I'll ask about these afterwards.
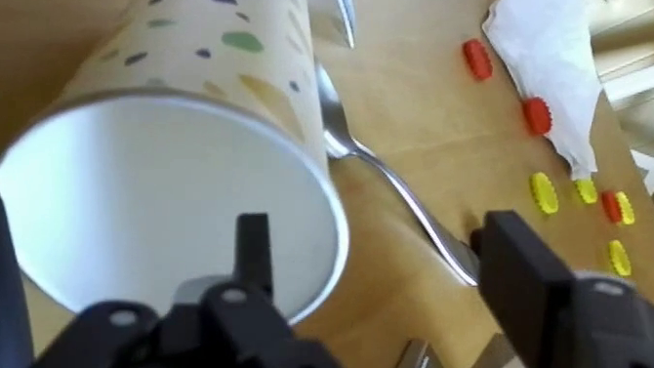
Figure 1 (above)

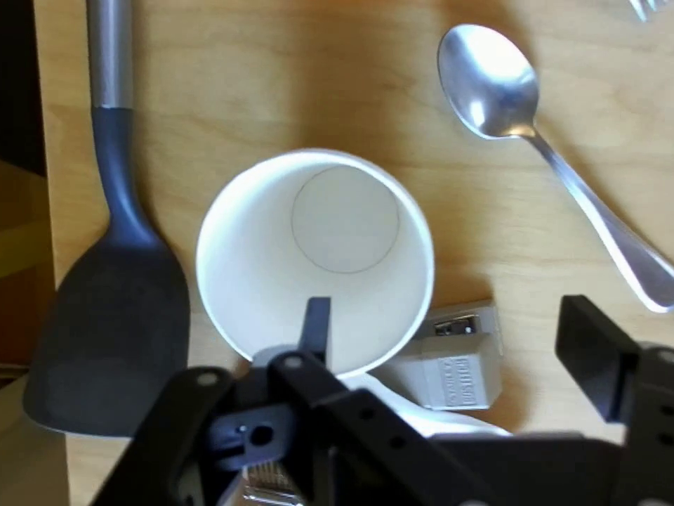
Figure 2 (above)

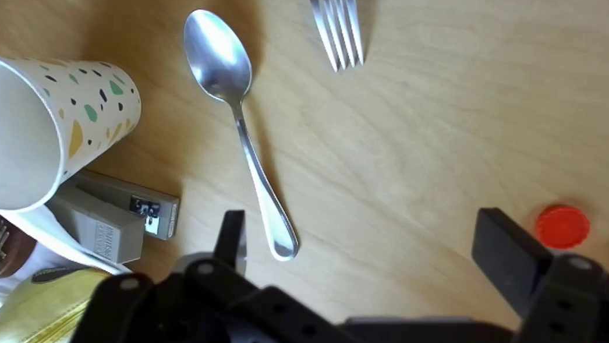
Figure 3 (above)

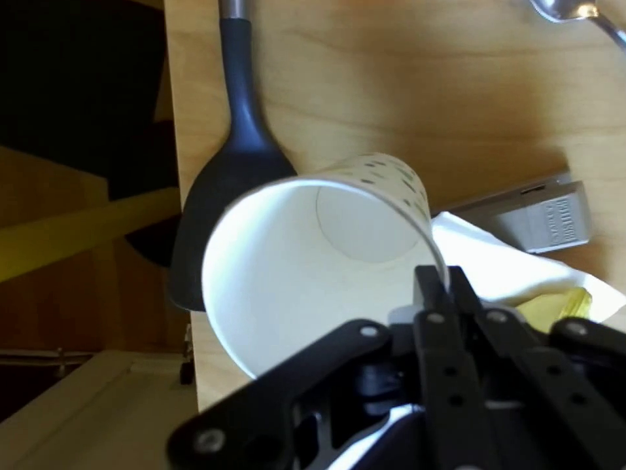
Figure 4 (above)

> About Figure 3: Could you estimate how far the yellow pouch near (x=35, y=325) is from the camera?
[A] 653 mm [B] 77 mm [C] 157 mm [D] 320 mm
D
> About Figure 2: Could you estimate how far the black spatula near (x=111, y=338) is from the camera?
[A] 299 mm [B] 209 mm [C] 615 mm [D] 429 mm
A
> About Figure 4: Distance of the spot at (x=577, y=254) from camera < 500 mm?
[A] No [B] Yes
B
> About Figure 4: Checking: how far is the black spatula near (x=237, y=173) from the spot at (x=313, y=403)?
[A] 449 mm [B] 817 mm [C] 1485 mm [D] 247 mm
D
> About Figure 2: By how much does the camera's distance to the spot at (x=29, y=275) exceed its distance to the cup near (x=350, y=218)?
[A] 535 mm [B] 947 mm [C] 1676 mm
B
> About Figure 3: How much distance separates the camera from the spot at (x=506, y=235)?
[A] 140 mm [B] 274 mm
A
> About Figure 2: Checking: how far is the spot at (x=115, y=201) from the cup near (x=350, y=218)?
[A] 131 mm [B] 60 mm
A
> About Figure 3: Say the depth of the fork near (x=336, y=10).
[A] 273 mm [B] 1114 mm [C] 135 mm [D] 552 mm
A
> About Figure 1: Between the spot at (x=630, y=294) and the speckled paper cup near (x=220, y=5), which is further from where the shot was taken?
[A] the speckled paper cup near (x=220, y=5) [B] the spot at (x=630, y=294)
A
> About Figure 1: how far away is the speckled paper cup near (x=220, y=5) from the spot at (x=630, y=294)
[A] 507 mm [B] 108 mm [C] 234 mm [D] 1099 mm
B
